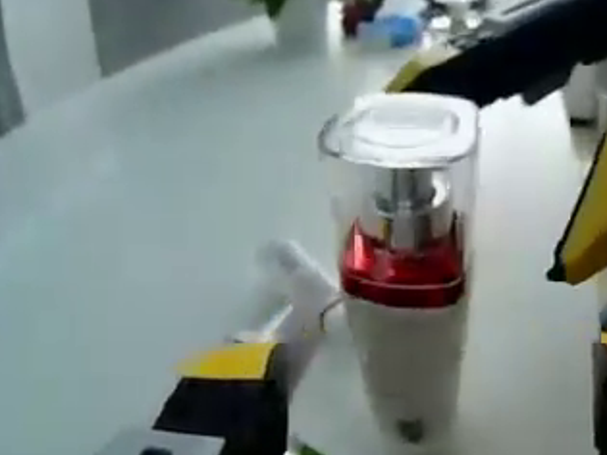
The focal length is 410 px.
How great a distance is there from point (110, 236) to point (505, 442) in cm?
37.6

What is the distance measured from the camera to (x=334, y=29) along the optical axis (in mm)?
1039

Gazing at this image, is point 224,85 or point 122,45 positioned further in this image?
point 122,45

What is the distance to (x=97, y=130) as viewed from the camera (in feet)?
2.167

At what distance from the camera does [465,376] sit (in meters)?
0.206

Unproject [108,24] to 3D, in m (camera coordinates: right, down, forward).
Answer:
(-1.657, -1.456, 2.683)

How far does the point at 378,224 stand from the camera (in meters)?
0.106

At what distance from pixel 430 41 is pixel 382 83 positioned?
1.013ft

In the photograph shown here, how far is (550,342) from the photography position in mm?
206

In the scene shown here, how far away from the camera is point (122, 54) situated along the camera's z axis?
281.4cm

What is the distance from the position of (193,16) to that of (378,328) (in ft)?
9.410

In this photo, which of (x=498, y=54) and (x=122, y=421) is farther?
(x=122, y=421)

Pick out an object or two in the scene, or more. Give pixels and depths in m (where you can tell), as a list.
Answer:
- wide white table [58,255]
- small white tube [299,274]: 0.260 m
- bottle [403,255]: 0.107 m

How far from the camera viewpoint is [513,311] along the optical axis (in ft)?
0.760

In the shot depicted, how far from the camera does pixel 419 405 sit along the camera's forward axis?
145 millimetres

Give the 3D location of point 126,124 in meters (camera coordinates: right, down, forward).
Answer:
(-0.321, -0.162, 0.655)

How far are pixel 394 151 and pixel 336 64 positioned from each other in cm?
72.1

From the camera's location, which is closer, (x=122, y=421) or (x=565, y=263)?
(x=565, y=263)
